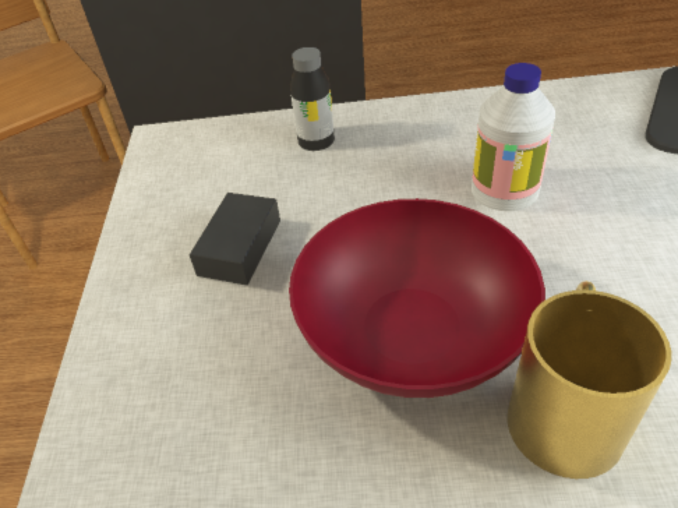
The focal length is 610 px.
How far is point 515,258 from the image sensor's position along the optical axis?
52.0cm

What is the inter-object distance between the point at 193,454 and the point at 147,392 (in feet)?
0.242

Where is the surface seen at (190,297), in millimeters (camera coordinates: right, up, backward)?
(-141, -42, -576)

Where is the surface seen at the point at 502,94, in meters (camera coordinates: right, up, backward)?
(0.147, 0.144, -0.565)

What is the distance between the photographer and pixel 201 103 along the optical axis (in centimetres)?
165.7

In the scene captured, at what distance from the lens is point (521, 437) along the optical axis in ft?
1.452

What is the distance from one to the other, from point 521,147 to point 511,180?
0.128ft

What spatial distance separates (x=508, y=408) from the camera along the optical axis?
0.471m

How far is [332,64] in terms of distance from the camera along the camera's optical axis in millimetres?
1603

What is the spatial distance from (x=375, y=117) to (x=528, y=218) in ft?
0.785

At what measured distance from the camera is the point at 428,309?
21.36 inches

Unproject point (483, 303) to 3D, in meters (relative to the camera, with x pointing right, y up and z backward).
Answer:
(0.123, -0.042, -0.534)

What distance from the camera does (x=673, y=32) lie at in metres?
2.484

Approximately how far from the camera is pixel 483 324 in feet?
1.711

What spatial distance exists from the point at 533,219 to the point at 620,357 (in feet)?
0.683

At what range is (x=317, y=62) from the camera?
0.655 m
